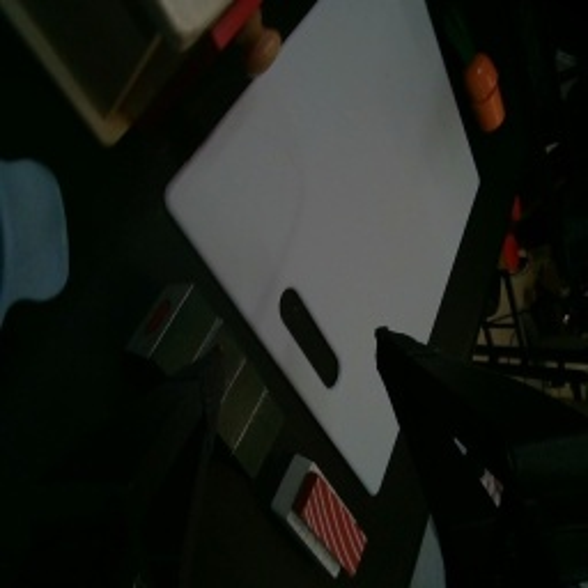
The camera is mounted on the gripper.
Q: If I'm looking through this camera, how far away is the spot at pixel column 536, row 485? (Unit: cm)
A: 7.2cm
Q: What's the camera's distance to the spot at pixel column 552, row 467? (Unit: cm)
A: 7.2cm
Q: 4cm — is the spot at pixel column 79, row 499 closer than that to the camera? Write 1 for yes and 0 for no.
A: 0
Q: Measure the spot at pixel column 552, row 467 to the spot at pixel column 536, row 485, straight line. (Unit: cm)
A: 0.4cm
